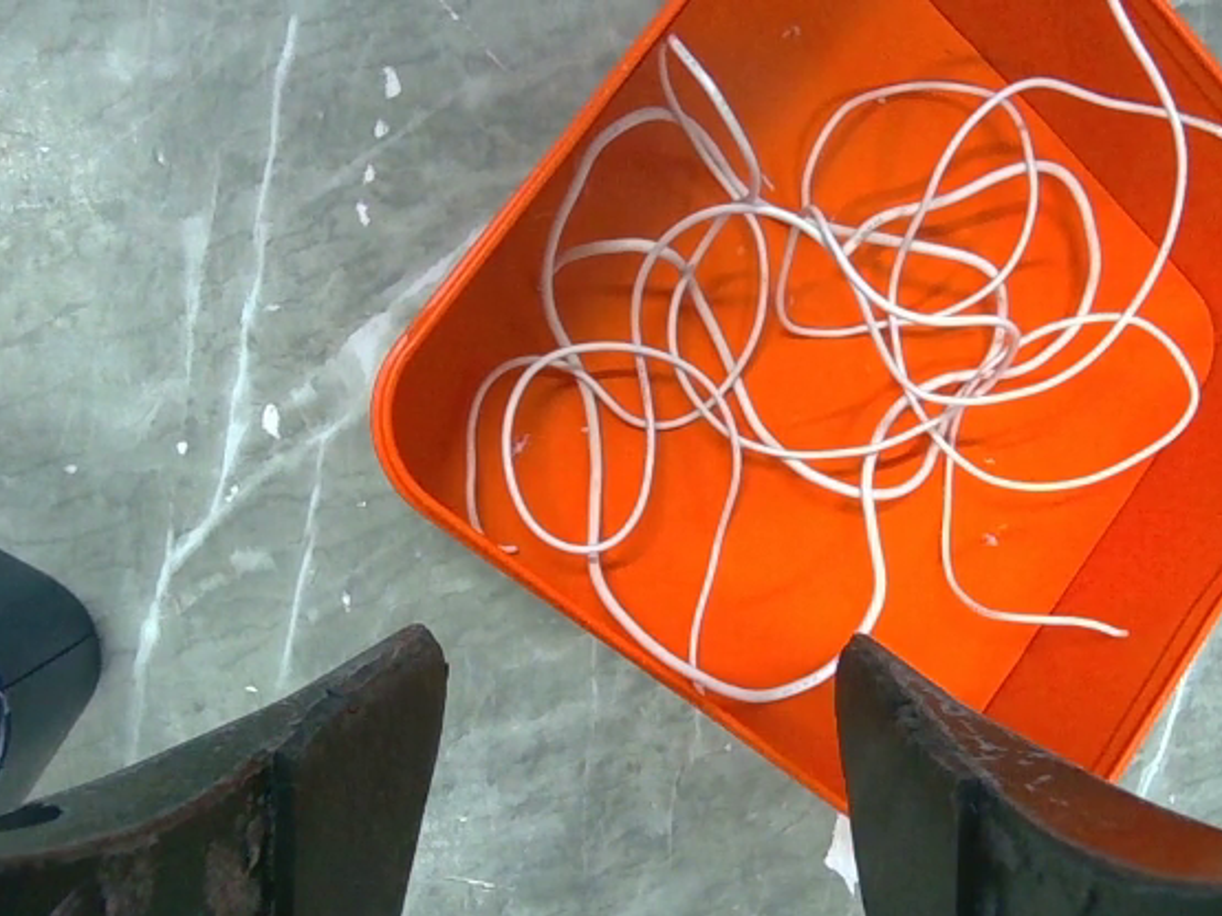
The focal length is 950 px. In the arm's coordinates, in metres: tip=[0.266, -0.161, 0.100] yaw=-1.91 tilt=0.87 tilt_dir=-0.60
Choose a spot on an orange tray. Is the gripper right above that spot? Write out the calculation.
Orange tray: pixel (1128, 551)
Where the gripper would land: (589, 614)
Gap right in the picture ≈ 0.161 m
Gap up in the picture ≈ 0.008 m
Picture right, in the arm's axes = (cos(yaw), sin(yaw)) = (cos(-1.91), sin(-1.91)) = (-0.333, -0.943)
Picture up, in the arm's axes = (-sin(yaw), cos(yaw)) = (0.943, -0.333)
Move = gap right · picture right + gap up · picture up = 0.161 · (-0.333, -0.943) + 0.008 · (0.943, -0.333) = (-0.046, -0.154) m
Goal = tip + move = (0.266, -0.161) + (-0.046, -0.154) = (0.220, -0.315) m
Distance to move = √((-0.046)² + (-0.154)²) = 0.161 m
Lined up (within 0.02 m)? 0.161 ≥ 0.02, so no
